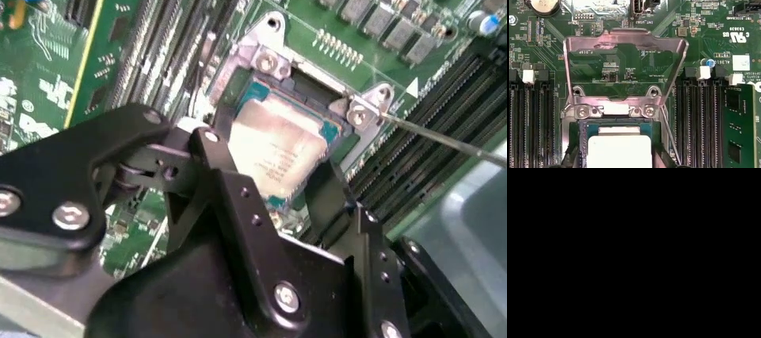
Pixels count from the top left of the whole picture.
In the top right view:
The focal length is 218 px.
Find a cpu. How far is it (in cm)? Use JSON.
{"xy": [618, 158], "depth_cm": 14.0}
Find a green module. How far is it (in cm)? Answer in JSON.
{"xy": [738, 131], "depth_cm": 13.8}
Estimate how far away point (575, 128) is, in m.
0.152
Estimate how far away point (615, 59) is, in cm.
15.8
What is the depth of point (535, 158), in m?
0.151
